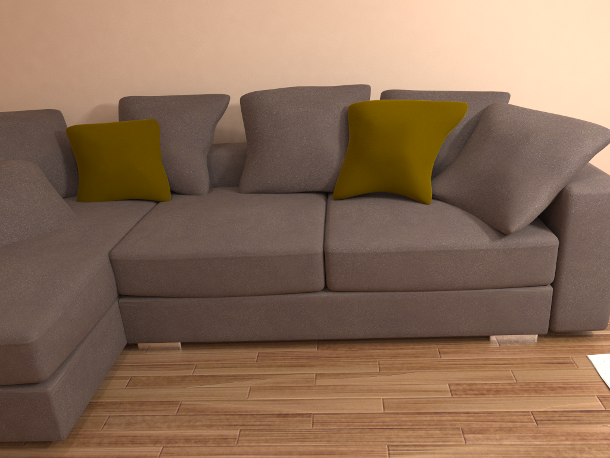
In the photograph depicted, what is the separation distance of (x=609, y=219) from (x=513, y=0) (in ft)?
5.54

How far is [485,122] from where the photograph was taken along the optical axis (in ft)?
8.70

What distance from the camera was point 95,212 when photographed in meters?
2.87

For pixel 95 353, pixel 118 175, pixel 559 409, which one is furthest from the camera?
pixel 118 175

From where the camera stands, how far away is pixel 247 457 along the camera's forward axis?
1.96m

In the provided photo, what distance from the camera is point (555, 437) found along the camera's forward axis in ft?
6.39

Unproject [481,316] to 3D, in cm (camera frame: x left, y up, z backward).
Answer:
(-81, -40, -243)

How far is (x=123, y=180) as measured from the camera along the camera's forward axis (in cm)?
302

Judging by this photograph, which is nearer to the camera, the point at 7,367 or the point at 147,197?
the point at 7,367

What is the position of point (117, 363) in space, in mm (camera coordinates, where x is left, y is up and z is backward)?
(910, -651, -2559)

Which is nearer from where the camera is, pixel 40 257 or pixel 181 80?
pixel 40 257

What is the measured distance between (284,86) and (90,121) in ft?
4.54

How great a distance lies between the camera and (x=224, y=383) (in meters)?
2.36

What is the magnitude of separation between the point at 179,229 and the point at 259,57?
1.45m

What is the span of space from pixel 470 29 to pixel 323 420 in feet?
8.31

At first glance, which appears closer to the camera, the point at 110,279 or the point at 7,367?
the point at 7,367

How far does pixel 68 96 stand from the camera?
363 centimetres

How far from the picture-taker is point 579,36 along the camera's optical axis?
3289 mm

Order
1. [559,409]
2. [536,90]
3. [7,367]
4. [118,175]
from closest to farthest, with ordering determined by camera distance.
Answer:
[7,367] < [559,409] < [118,175] < [536,90]

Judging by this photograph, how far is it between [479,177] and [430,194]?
25 cm

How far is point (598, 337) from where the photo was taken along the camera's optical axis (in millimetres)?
2496

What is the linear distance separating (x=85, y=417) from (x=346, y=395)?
1104 millimetres

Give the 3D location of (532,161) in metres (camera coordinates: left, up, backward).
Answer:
(-0.99, 0.29, -2.30)
